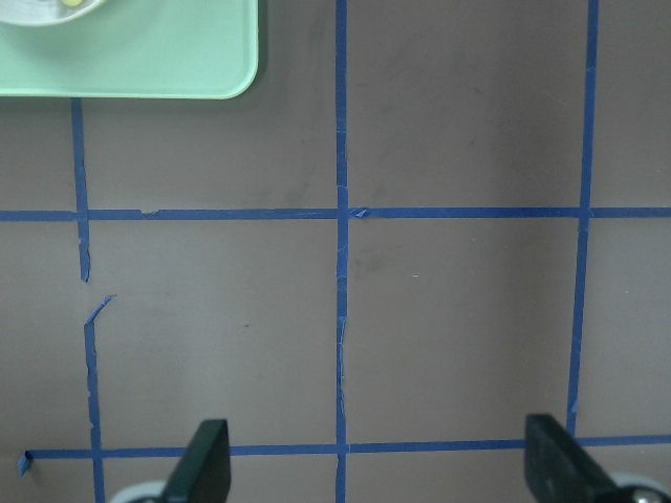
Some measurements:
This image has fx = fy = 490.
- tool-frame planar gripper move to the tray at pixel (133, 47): 0.20 m to the left, then 0.21 m up.
